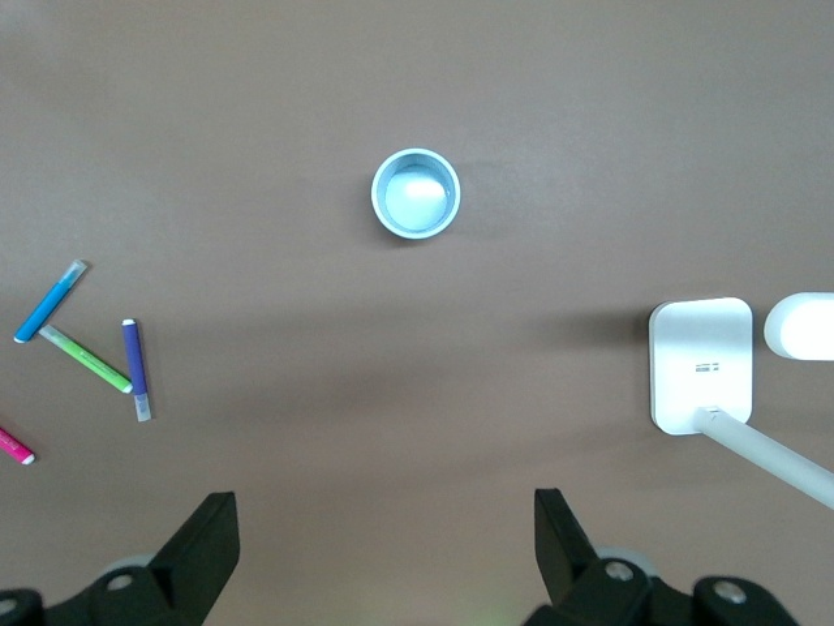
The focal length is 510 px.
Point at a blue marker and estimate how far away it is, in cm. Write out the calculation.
Location: (128, 326)
Edges: (128, 320), (145, 420)
Size in pixels = √((145 − 128)² + (420 − 320)²) = 101 px
Actual size ≈ 13.3 cm
Depth = focal length × actual size / size in pixels = 510 × 13.3 / 101 = 67.2 cm
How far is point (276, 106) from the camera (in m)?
0.592
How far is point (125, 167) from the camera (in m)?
0.607
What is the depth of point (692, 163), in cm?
59.1
